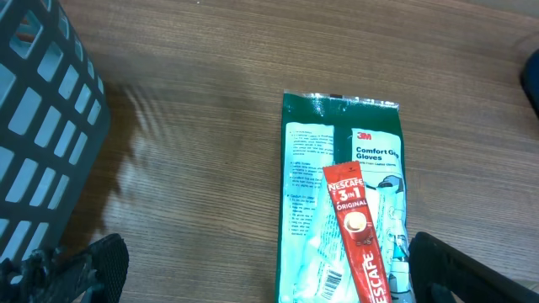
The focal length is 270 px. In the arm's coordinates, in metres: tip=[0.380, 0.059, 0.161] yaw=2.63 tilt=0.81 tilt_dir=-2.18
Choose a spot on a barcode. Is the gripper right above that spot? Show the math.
Barcode: pixel (333, 277)
Going straight down, the gripper lands at: (251, 250)
Offset right in the image ≈ 0.066 m
Offset up in the image ≈ -0.020 m
Image right, in the arm's axes = (cos(yaw), sin(yaw)) = (cos(2.63), sin(2.63)) = (-0.872, 0.490)
Image up, in the arm's axes = (-sin(yaw), cos(yaw)) = (-0.490, -0.872)
Move = offset right * image right + offset up * image up = 0.066 * (-0.872, 0.490) + (-0.020) * (-0.490, -0.872) = (-0.048, 0.050) m
New position = tip + move = (0.380, 0.059) + (-0.048, 0.050) = (0.332, 0.109) m
Distance to move = sqrt((-0.048)^2 + 0.050^2) = 0.069 m
Lined up (within 0.02 m)? 0.069 >= 0.02, so no
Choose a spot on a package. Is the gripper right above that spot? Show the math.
Package: pixel (341, 130)
Going straight down, the gripper lands at: (251, 250)
Offset right in the image ≈ 0.092 m
Offset up in the image ≈ 0.123 m
Image right, in the arm's axes = (cos(yaw), sin(yaw)) = (cos(2.63), sin(2.63)) = (-0.872, 0.490)
Image up, in the arm's axes = (-sin(yaw), cos(yaw)) = (-0.490, -0.872)
Move = offset right * image right + offset up * image up = 0.092 * (-0.872, 0.490) + 0.123 * (-0.490, -0.872) = (-0.140, -0.062) m
New position = tip + move = (0.380, 0.059) + (-0.140, -0.062) = (0.240, -0.003) m
Distance to move = sqrt((-0.140)^2 + (-0.062)^2) = 0.153 m
Lined up (within 0.02 m)? 0.153 >= 0.02, so no
